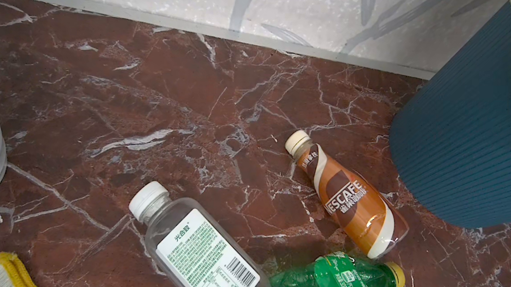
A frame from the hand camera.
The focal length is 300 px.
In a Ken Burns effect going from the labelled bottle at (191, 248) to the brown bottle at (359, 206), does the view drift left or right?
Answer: Right
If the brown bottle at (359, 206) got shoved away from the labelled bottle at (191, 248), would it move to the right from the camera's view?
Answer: Yes
